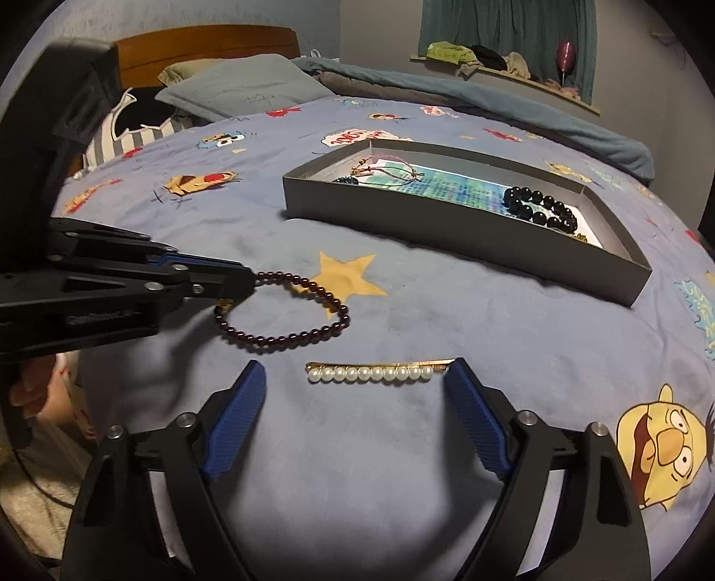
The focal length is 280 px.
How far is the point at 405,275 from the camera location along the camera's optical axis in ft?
0.520

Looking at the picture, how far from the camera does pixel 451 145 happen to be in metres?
0.428

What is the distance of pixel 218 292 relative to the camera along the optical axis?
125 millimetres

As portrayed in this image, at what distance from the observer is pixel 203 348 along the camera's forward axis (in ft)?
0.429

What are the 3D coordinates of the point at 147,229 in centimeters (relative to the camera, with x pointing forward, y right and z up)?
(20.6, -20.0, 6.2)

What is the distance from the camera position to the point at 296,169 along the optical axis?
212 mm

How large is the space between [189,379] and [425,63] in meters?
2.505

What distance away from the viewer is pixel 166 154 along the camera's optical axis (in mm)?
454

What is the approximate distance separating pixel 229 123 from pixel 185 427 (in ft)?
2.483

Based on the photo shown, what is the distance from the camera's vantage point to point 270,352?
131 mm

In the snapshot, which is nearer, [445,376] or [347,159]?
[445,376]

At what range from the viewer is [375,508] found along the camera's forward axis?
0.263 feet

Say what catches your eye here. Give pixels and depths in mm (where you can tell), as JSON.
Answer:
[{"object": "dark red bead bracelet", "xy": [291, 342]}, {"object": "grey jewelry tray", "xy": [447, 232], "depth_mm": 167}, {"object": "wooden headboard", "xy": [200, 45]}, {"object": "pearl hair clip", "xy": [370, 373], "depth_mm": 119}]

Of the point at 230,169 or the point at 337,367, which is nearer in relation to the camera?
the point at 337,367

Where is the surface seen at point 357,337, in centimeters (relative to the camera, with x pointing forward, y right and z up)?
(13.6, 0.2, -2.2)

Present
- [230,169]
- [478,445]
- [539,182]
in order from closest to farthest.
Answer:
[478,445] → [539,182] → [230,169]

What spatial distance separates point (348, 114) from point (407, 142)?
0.498 metres

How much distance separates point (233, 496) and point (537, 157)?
2.317ft
